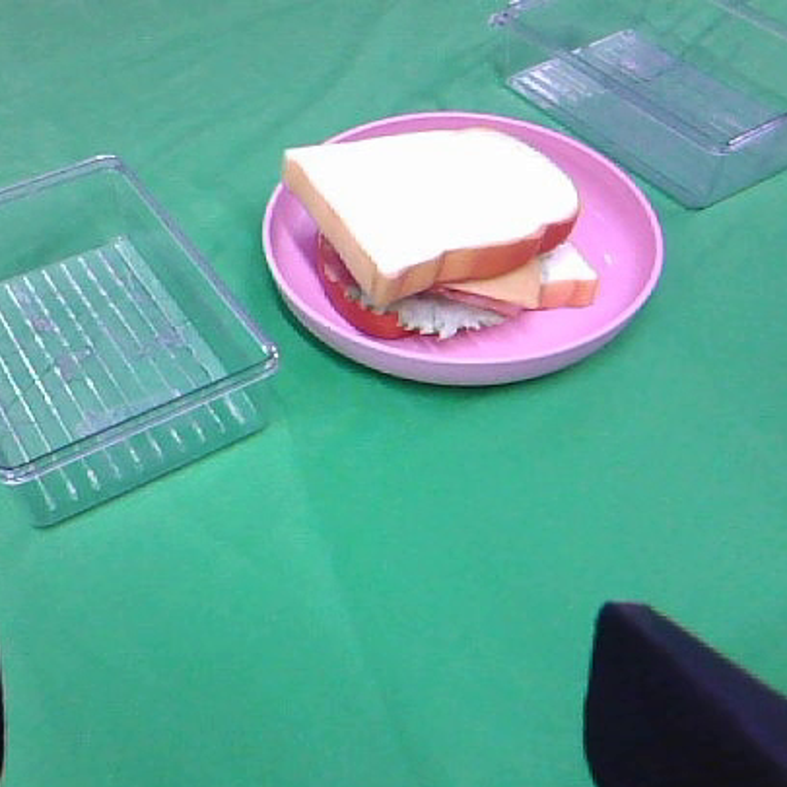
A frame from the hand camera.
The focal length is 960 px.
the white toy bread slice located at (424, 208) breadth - 131 millimetres
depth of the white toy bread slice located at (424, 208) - 478 millimetres
